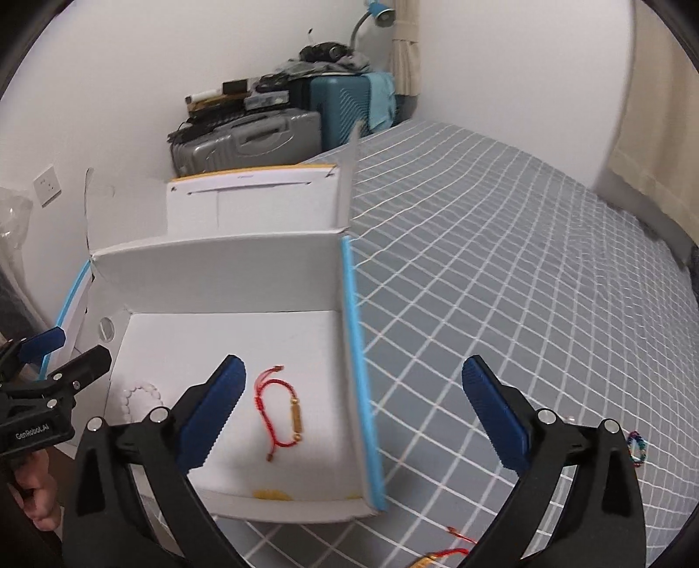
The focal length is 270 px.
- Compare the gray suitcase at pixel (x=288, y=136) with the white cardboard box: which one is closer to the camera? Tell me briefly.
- The white cardboard box, it seems.
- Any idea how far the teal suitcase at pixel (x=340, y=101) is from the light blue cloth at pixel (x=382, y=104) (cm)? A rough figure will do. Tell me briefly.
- approx 22 cm
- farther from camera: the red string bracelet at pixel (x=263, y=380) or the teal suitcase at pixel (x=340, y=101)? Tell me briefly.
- The teal suitcase, by depth.
